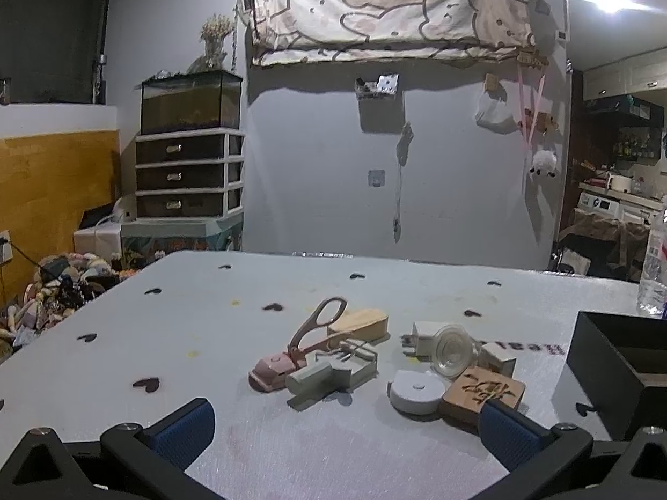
the white tape measure at (416, 392) real width (millimetres):
50
the white plug at (423, 339) camera distance (millimetres):
444
closer: the white tape measure at (416, 392) or the wooden block at (360, 325):
white tape measure
depth at the grey table at (187, 347) (millimetres):
447
